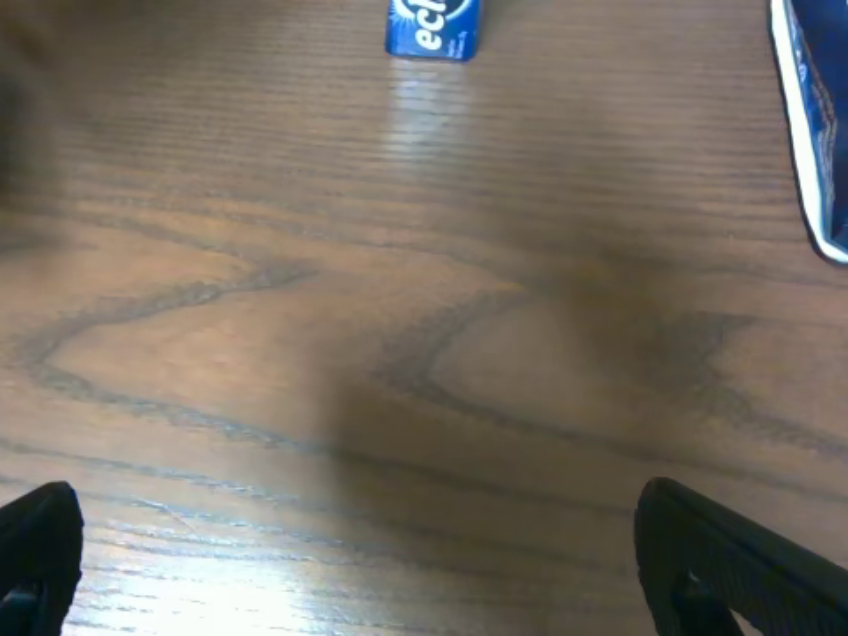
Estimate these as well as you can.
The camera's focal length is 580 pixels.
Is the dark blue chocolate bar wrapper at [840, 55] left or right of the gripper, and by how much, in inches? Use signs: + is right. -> 7.2
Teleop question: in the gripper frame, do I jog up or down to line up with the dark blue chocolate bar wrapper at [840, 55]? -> up
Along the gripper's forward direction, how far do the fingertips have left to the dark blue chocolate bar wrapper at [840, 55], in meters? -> 0.165
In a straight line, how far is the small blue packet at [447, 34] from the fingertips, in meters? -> 0.208
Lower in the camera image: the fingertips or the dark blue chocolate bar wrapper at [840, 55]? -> the fingertips
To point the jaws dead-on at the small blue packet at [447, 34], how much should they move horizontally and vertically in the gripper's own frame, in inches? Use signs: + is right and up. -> 1.5, 3.1
